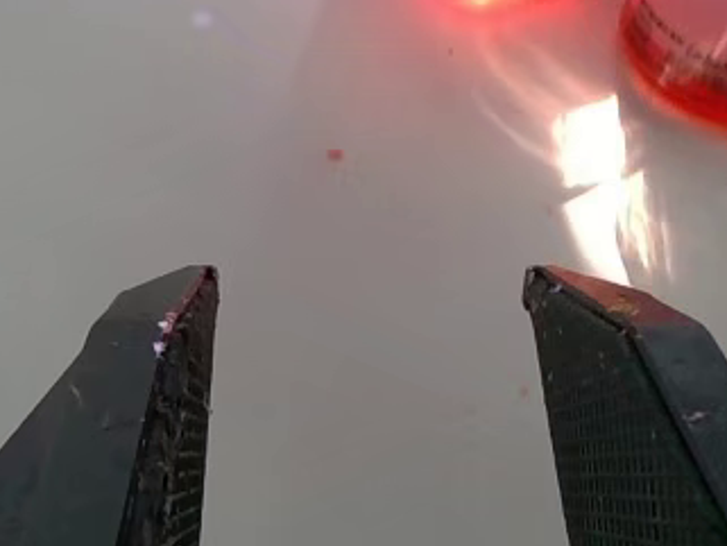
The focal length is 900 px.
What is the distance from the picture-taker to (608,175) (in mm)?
245

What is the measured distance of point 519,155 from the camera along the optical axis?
9.62 inches

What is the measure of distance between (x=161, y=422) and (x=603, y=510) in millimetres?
41

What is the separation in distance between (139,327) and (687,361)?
0.047 metres

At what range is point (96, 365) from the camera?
74mm

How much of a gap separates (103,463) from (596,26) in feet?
0.826

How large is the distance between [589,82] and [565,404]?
19.0cm

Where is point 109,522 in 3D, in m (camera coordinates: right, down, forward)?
(-0.018, 0.017, 0.062)

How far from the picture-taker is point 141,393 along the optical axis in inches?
2.80

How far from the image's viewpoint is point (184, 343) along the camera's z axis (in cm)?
8.3

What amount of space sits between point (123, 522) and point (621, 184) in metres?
0.205

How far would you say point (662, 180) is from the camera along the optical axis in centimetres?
24.7

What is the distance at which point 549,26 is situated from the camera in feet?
0.916

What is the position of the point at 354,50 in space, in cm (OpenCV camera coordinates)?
(-0.3, -6.5, 25.9)

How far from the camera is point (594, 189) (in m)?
0.241

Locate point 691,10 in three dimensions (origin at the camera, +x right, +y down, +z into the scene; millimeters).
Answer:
(85, -68, 236)

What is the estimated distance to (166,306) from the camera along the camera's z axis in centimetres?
8.3
